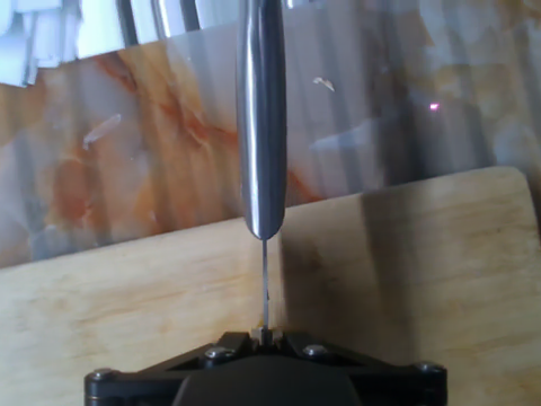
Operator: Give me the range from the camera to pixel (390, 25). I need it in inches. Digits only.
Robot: 12.5
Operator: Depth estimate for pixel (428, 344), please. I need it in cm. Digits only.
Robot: 29.3
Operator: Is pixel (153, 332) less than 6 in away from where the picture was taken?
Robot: no
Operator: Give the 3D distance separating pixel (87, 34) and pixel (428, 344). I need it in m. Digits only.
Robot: 0.281
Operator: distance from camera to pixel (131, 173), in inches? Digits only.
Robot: 12.5
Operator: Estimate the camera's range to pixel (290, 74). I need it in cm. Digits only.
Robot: 31.9
